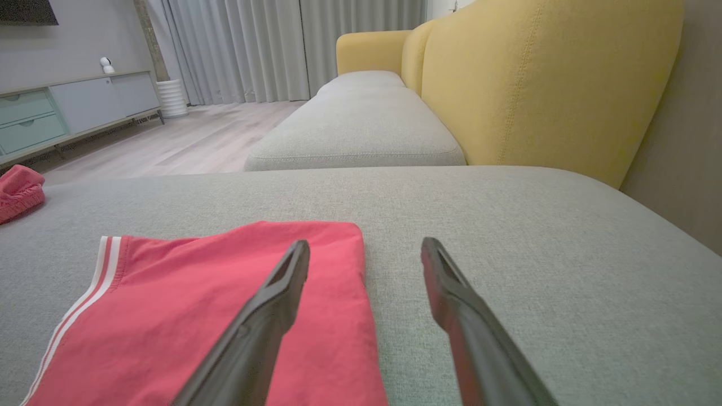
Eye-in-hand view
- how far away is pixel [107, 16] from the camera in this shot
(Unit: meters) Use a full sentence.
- From where the picture was taken, pixel [107, 16] is about 2.46 meters away.
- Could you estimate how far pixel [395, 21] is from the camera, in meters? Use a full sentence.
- The camera depth at pixel [395, 21] is 3.25 meters.
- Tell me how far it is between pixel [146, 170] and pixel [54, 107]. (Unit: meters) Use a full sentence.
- Pixel [54, 107] lies at a distance from pixel [146, 170] of about 0.91 meters.
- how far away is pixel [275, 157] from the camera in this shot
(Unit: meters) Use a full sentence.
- The camera sees pixel [275, 157] at a depth of 0.68 meters.
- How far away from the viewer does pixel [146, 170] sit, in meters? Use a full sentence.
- Pixel [146, 170] appears at a camera distance of 1.65 meters.
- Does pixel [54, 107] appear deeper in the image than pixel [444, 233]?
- Yes
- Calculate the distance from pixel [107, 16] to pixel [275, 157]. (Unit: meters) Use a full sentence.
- The actual distance between pixel [107, 16] and pixel [275, 157] is close to 3.36 meters.
